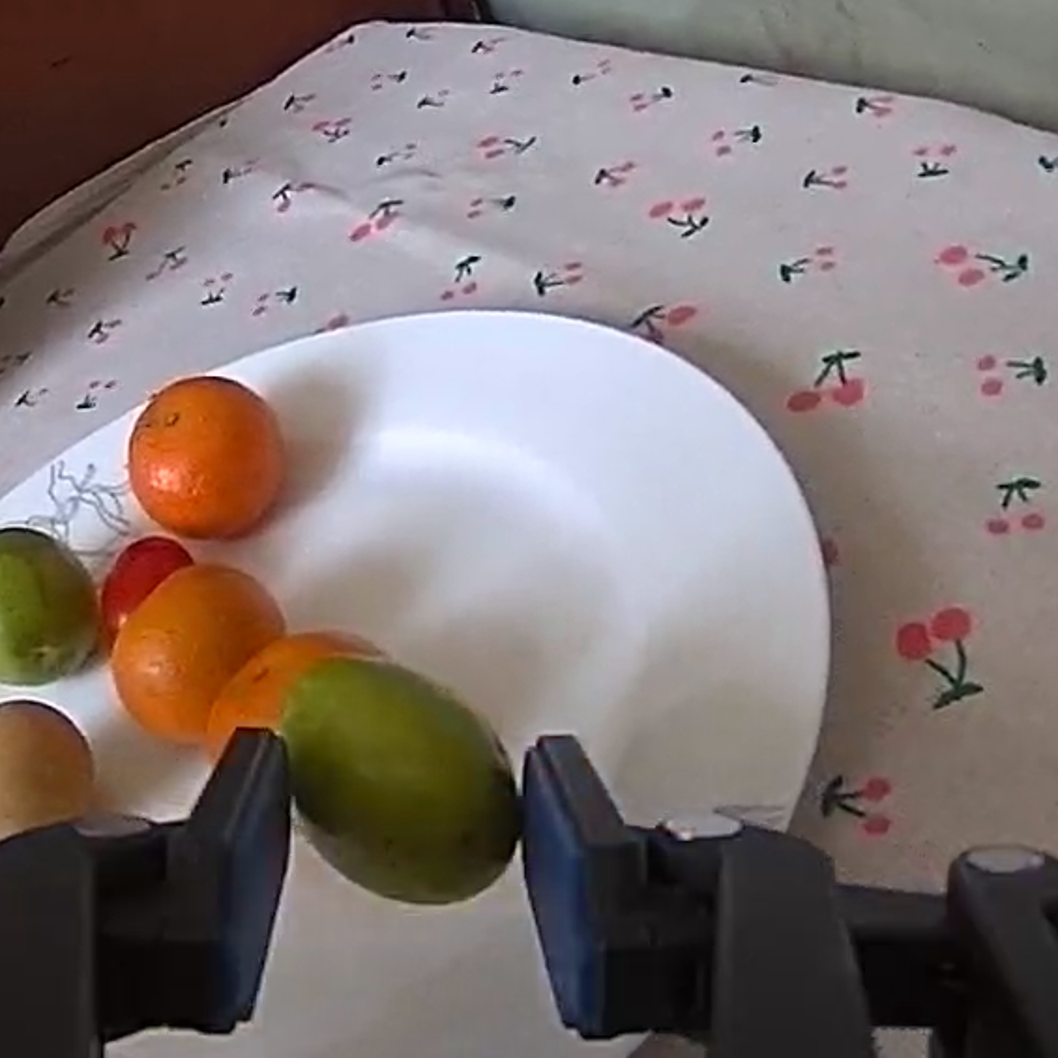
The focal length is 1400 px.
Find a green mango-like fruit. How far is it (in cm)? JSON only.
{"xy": [397, 776], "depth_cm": 13.5}
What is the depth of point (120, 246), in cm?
44.3
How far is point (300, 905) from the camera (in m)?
0.21
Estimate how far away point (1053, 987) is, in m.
0.07
